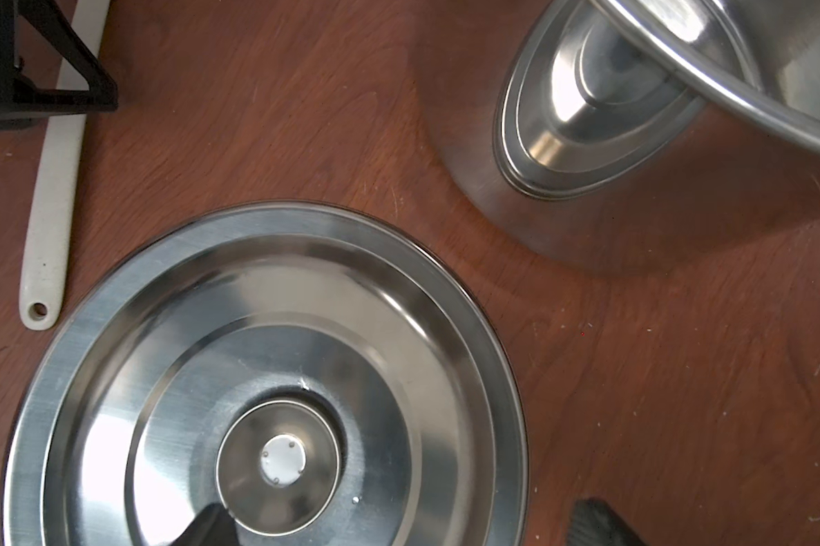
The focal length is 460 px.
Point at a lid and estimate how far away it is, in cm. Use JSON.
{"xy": [280, 372], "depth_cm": 23.9}
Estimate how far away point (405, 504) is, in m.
0.234
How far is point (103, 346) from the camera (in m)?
0.231
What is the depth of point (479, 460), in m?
0.251
